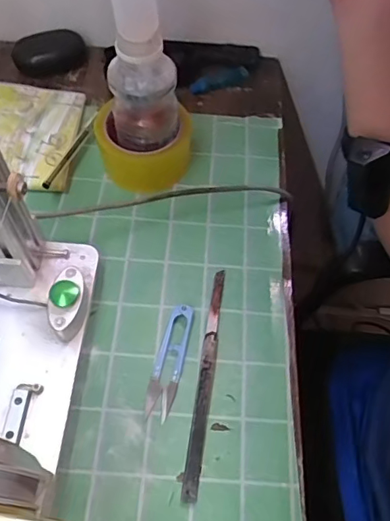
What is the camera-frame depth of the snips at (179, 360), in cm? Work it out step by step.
Edges: (193, 308), (160, 422)
Actual span across the line of sight: about 10.3 cm
Apparent span = sqrt((193 - 160)^2 + (422 - 308)^2) = 119 px
Focal length: about 490 px
Distance from the camera = focal length * actual span / apparent span = 490 * 10.3 / 119 = 42.4 cm
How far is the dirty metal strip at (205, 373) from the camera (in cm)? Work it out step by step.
Edges: (222, 270), (186, 504)
Actual span across the line of sight: about 20.2 cm
Apparent span = sqrt((222 - 186)^2 + (504 - 270)^2) = 237 px
Distance from the camera = focal length * actual span / apparent span = 490 * 20.2 / 237 = 41.8 cm
